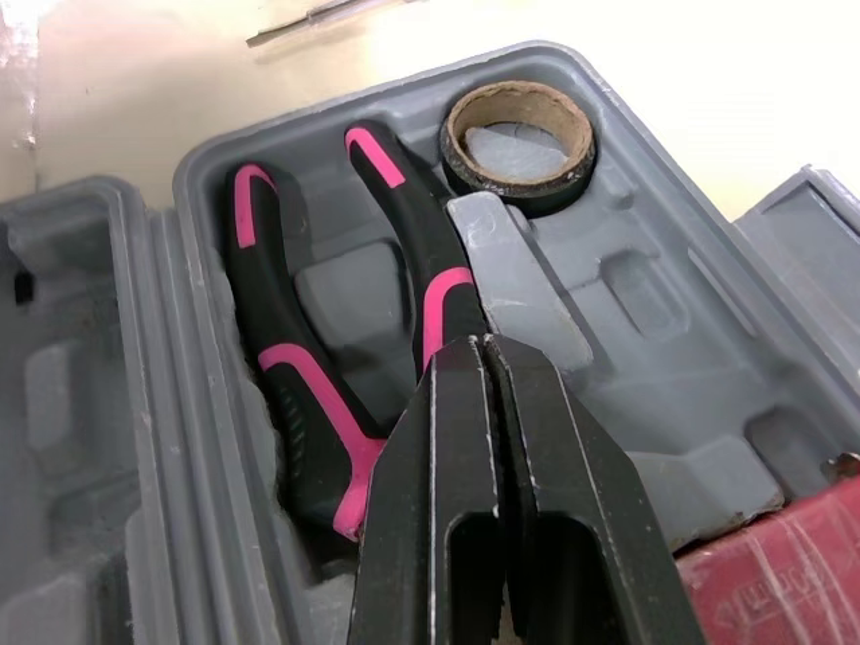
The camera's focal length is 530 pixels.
the tape roll physical width: 40 millimeters
the tape roll vs the pliers at column 332, row 440 nearer: the pliers
the tool case z-depth: 98 millimeters
viewer distance to the scuffed red tape measure: 86 millimeters
